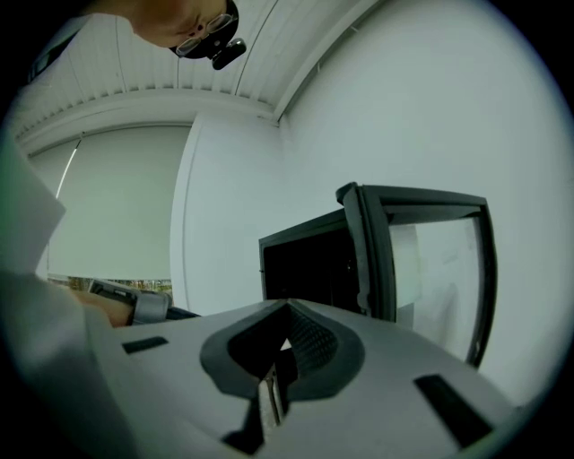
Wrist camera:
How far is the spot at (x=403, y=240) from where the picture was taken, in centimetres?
15.2

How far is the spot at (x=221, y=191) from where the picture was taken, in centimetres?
104.4

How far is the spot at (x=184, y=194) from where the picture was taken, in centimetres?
89.6

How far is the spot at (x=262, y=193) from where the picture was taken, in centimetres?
122.0

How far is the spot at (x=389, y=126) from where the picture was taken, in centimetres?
53.3

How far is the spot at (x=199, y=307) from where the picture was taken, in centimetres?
78.6

